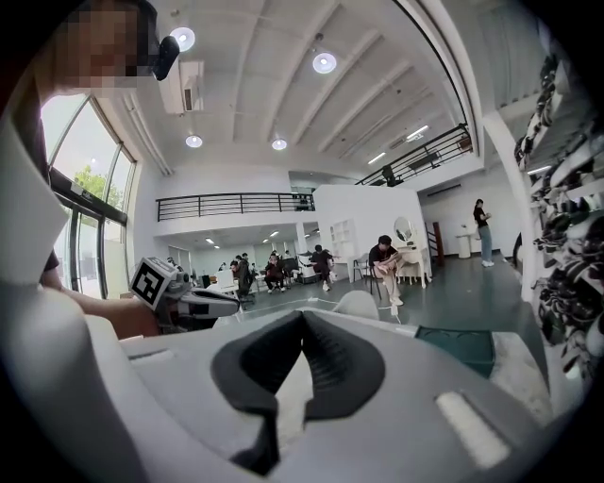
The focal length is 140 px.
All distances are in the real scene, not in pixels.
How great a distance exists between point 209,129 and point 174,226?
13.025ft

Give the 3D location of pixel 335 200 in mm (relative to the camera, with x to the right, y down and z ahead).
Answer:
(1222, -1493, 5091)

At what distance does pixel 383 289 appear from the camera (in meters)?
3.002

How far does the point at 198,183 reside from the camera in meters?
4.512

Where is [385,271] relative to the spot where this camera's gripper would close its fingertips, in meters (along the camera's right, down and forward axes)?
(1.501, 0.498, 2.215)

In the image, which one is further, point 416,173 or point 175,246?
point 175,246

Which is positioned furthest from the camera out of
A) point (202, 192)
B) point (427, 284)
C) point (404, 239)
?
point (202, 192)

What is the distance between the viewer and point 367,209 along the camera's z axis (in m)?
4.002

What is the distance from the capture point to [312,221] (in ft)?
20.454

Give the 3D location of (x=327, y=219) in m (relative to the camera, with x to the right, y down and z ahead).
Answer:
(1.000, -0.840, 5.504)

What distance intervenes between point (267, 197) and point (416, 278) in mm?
5693

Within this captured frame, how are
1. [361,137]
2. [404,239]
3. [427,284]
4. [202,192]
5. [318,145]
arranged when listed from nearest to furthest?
[427,284] → [404,239] → [202,192] → [361,137] → [318,145]

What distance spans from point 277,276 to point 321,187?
3982 mm

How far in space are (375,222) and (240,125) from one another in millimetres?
6215

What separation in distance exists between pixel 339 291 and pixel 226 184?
17.867 feet

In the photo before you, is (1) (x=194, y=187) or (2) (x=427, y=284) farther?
(1) (x=194, y=187)

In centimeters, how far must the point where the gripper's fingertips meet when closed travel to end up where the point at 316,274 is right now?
474.9

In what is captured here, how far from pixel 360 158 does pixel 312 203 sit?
4.645 m

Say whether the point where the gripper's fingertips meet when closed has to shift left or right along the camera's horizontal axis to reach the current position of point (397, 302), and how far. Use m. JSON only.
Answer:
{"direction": "right", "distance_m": 1.650}

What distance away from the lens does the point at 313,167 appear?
22.045 ft

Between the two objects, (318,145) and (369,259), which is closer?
(369,259)

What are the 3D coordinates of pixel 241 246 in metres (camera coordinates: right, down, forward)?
(-2.938, 0.290, 6.490)

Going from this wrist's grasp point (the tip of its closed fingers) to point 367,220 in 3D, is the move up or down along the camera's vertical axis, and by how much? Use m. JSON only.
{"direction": "up", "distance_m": 0.667}

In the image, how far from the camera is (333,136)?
581.4 cm

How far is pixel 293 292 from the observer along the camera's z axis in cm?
414.3

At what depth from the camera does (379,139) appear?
231.95 inches

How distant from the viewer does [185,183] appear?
431.1 cm
